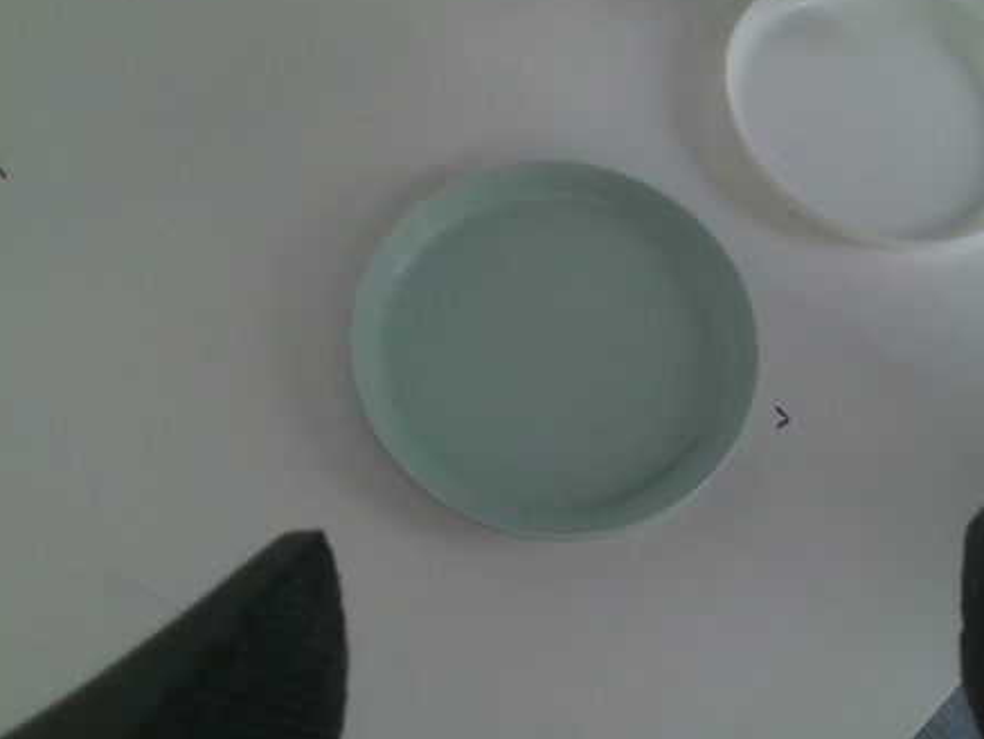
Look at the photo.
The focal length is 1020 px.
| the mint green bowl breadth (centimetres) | 18.9 |
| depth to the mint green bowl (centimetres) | 49.9 |
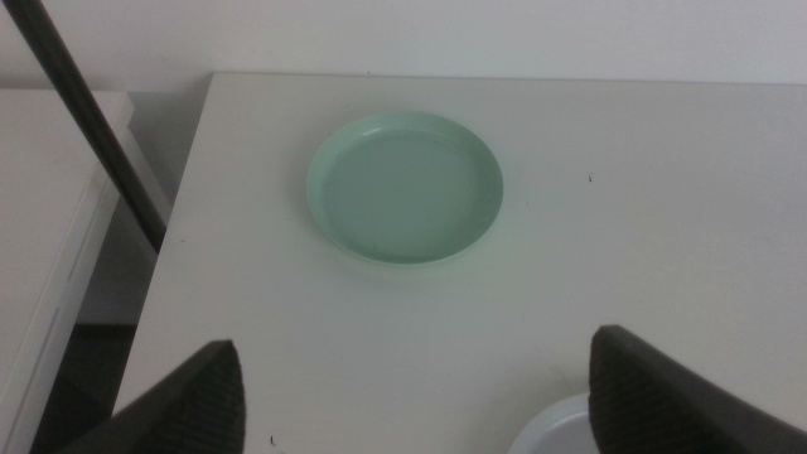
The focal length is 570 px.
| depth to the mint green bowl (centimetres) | 56.0 |
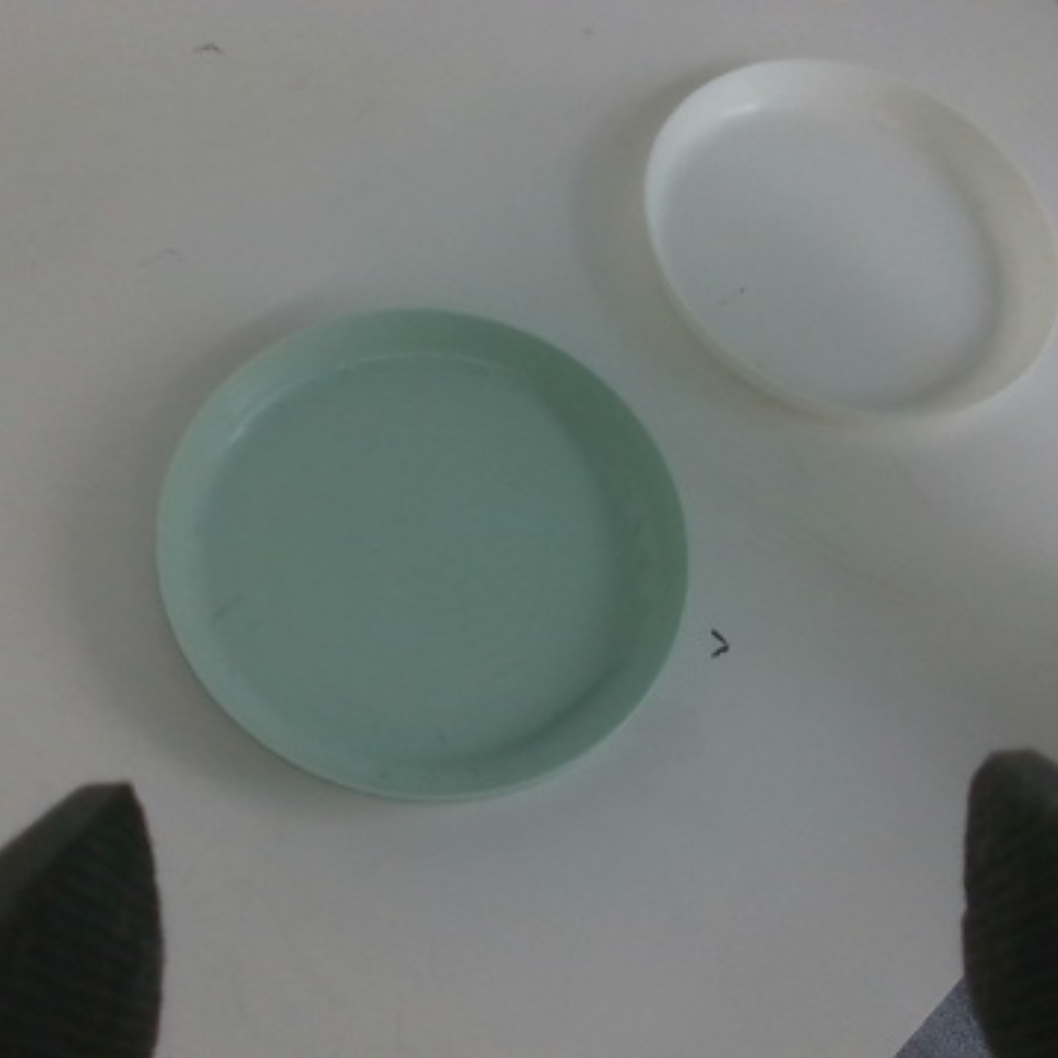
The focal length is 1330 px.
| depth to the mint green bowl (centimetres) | 49.3 |
